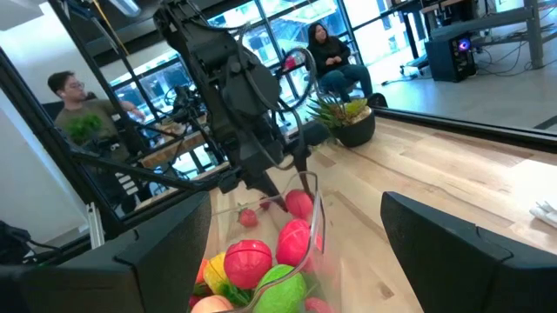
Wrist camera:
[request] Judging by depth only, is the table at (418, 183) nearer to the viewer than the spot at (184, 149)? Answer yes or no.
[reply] yes
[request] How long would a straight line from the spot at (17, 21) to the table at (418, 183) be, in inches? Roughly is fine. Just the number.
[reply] 184
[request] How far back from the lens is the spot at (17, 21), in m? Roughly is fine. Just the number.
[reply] 3.32
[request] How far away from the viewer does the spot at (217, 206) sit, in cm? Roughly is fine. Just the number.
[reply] 63
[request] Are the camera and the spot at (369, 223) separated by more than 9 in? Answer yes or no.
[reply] yes
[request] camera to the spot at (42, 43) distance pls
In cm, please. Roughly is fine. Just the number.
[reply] 350
